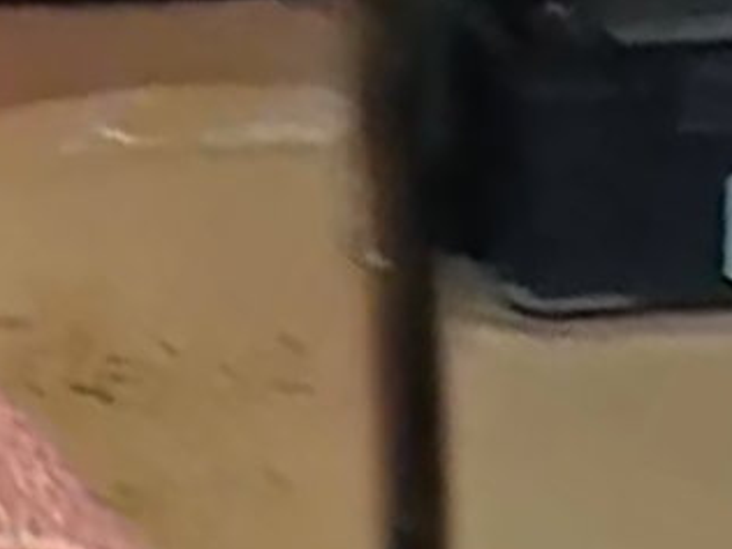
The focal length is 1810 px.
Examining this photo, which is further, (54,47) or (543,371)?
(54,47)

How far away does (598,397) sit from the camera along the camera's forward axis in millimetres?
857

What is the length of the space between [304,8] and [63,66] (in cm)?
22.6

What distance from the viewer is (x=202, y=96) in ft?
2.957

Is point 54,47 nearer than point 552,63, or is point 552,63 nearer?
point 552,63

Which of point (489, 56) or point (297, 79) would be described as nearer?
point (297, 79)

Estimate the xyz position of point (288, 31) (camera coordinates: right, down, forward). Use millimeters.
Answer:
(-36, -112, 841)

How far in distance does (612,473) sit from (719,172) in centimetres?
15.2

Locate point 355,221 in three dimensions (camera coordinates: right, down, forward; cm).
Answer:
(-0.5, -2.4, 82.1)

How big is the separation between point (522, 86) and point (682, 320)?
139 millimetres

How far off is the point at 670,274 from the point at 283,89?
0.693ft

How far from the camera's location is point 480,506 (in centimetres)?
89.5

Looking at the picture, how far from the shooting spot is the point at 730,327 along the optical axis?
87.2cm

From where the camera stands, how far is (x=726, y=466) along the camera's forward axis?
85.8 cm

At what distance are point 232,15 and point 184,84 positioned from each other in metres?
0.048

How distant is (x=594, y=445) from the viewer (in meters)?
0.865

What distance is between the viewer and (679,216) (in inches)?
34.38

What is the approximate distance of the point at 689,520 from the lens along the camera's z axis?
0.868 metres

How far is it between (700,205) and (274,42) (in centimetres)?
21.7

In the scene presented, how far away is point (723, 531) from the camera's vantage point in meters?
0.856

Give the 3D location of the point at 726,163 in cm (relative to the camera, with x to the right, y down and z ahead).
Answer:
(17.2, -5.3, 87.9)
